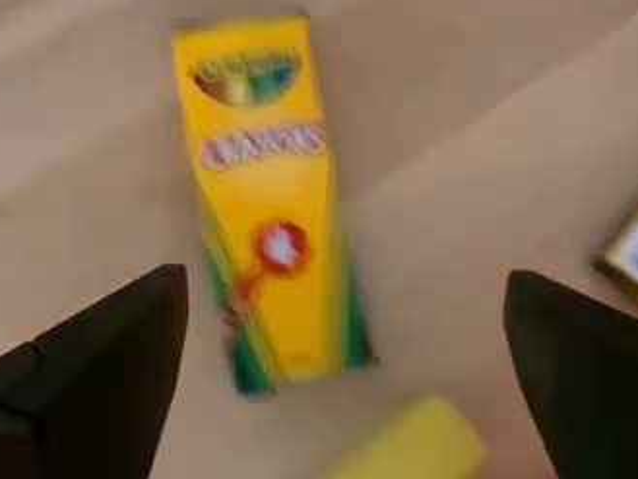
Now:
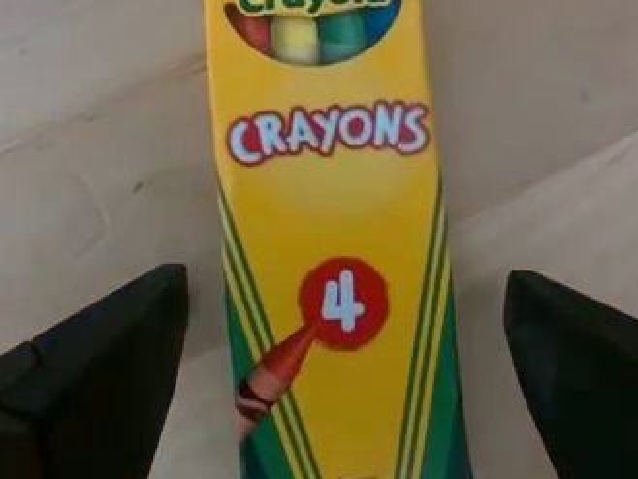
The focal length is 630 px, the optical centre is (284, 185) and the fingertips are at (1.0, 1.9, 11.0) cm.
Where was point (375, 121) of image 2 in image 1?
[292, 137]
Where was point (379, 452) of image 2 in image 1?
[311, 338]
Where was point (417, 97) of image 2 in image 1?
[317, 120]
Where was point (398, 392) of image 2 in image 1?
[322, 300]
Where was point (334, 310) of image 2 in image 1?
[278, 256]
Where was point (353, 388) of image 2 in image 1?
[294, 301]
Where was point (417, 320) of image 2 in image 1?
[330, 256]
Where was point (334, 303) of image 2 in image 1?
[278, 251]
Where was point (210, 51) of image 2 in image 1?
[184, 104]
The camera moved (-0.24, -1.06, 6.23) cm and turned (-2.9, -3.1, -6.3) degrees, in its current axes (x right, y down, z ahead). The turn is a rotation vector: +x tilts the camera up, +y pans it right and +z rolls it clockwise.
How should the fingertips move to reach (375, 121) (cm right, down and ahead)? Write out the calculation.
In image 1: (292, 137)
Lens distortion: small
Without the rotation = (292, 137) rotated by (2.9, 3.1, 6.3) degrees = (333, 108)
Disparity in x = 333 - 375 = -42 px
Pixels from centre = 333 - 284 = 49 px
Depth = (focal length × move right - pixels from centre × move ahead) / disparity = (630 × (-0.24) - 49 × 6.23) / (-42) = (-151.2 - 305.27) / (-42) = -456.47 / (-42) = 10.9 cm
Right of the camera = (x - centre x) × depth / focal length = (375 - 284) × 10.9 / 630 = 1.6 cm
Down from the camera = (y - centre y) × depth / focal length = (121 - 185) × 10.9 / 630 = -1.1 cm
From the fingertips = (right, down, depth) - fingertips = (1.6, -1.1, 10.9) - (1.0, 1.9, 11.0) = (0.6, -3.0, -0.1) cm
If I closed now, would that point be between the fingertips? no
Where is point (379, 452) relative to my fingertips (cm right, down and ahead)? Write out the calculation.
In image 1: (311, 338)
Lens distortion: small
Without the rotation = (311, 338) rotated by (2.9, 3.1, 6.3) degrees = (330, 309)
Disparity in y = 309 - 452 = -143 px
Pixels from centre = 309 - 185 = 124 px
Depth = (focal length × move down - pixels from centre × move ahead) / disparity = (630 × (-1.06) - 124 × 6.23) / (-143) = (-667.8 - 772.52) / (-143) = -1440.32 / (-143) = 10.1 cm
Right of the camera = (x - centre x) × depth / focal length = (379 - 284) × 10.1 / 630 = 1.5 cm
Down from the camera = (y - centre y) × depth / focal length = (452 - 185) × 10.1 / 630 = 4.3 cm
From the fingertips = (right, down, depth) - fingertips = (1.5, 4.3, 10.1) - (1.0, 1.9, 11.0) = (0.5, 2.4, -0.9) cm
If I closed now, would that point be between the fingertips? no
